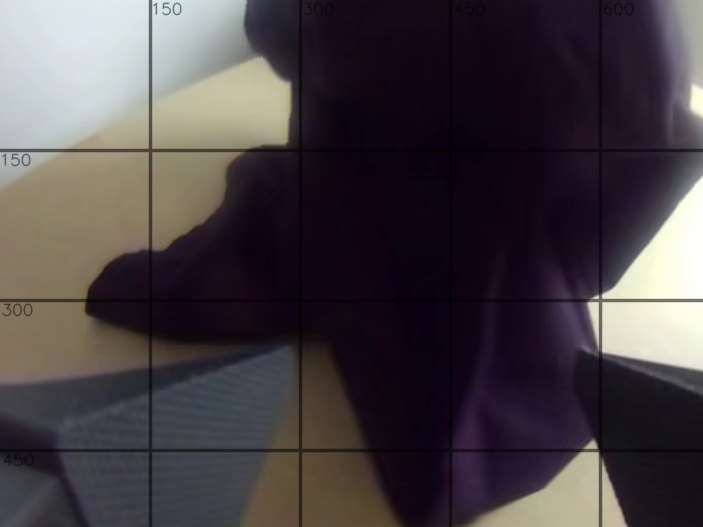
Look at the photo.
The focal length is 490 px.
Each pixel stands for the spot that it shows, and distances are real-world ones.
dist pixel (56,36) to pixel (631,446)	0.619 metres
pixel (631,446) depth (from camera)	0.076 metres
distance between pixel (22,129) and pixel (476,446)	0.586 metres
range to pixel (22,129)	0.481 metres
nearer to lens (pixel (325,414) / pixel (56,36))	Pixel (325,414)
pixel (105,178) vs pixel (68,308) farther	Pixel (105,178)
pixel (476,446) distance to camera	0.208 metres
